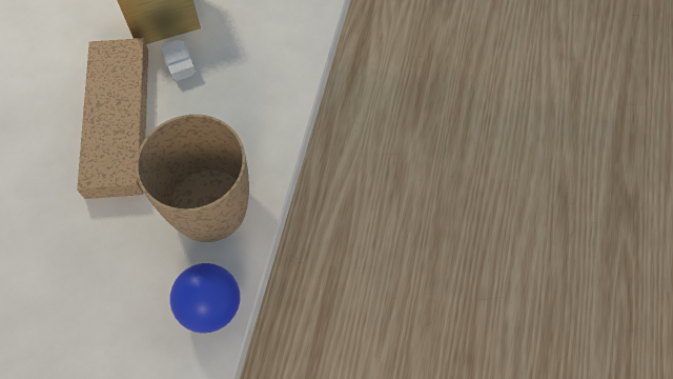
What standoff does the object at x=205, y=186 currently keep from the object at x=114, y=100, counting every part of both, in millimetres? 25 mm
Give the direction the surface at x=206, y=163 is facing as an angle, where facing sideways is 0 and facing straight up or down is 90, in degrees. 9°
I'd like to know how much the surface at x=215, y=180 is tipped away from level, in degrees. 0°
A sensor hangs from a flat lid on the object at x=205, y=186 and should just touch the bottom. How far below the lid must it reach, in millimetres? 85 mm
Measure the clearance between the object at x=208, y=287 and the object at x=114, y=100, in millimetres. 98 mm
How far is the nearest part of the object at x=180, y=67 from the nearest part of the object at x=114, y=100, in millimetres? 15 mm
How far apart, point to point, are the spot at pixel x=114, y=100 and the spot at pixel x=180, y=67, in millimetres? 71 mm
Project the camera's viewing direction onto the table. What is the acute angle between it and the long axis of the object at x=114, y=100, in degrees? 8°
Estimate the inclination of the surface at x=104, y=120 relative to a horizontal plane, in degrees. 0°
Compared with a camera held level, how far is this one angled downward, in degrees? 65°
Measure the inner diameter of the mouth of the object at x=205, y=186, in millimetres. 82 mm
